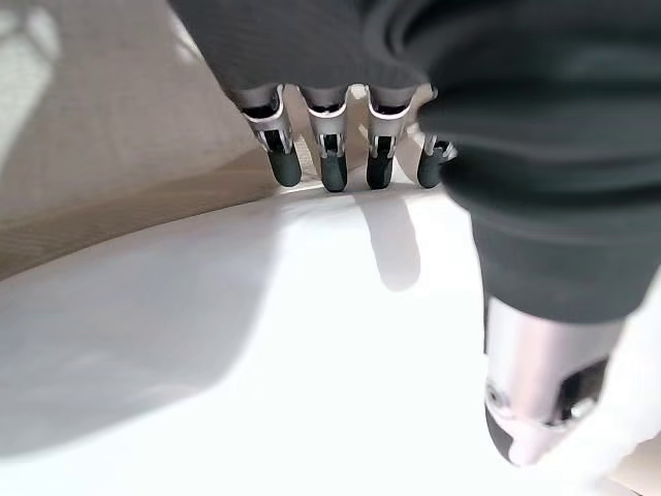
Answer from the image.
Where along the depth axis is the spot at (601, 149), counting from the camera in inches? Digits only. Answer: 2
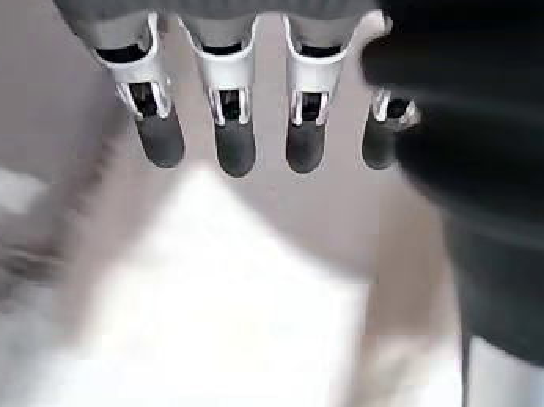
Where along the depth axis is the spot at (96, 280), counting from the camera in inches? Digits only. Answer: 17
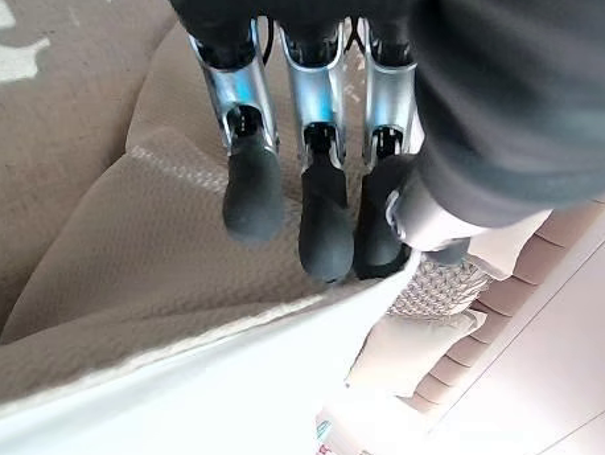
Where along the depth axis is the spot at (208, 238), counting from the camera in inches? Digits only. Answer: 8
